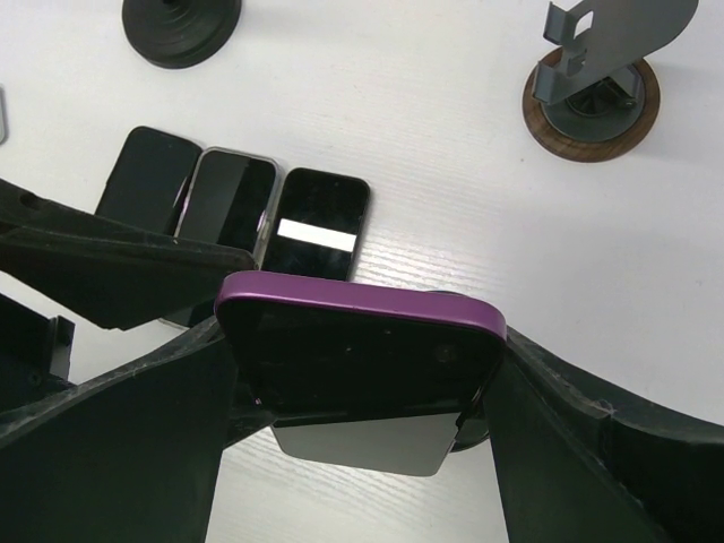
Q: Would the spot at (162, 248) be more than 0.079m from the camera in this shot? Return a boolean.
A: true
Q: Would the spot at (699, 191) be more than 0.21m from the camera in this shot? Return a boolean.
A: true
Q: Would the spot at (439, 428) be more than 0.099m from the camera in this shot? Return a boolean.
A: true
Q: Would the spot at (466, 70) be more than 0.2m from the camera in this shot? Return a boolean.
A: true
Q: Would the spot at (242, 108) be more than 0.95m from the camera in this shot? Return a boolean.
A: false
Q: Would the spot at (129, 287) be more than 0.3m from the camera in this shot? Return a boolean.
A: false
